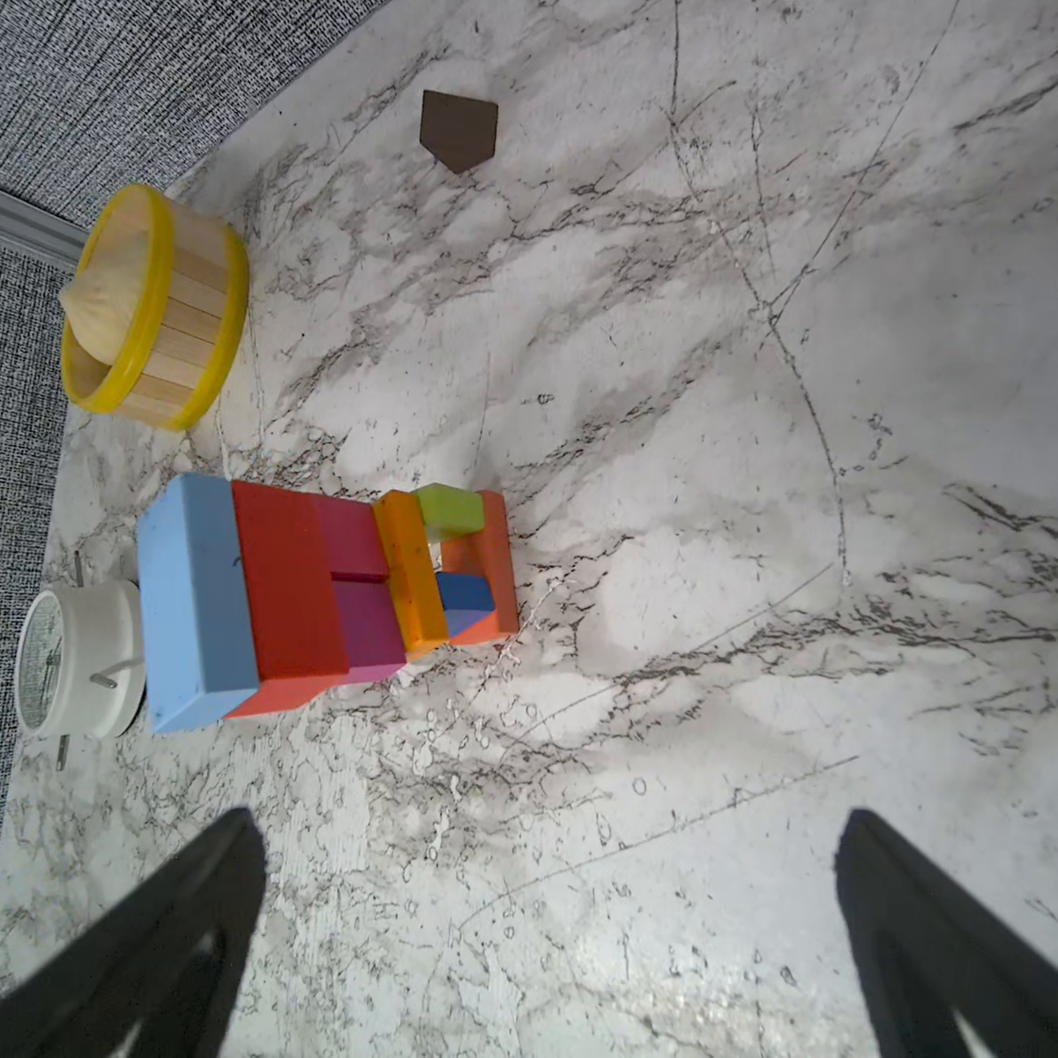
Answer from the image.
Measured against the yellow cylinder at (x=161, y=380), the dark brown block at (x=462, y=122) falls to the right in the image.
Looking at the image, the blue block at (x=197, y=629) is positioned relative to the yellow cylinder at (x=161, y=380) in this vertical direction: down.
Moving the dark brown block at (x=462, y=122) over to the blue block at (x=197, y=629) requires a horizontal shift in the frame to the left.
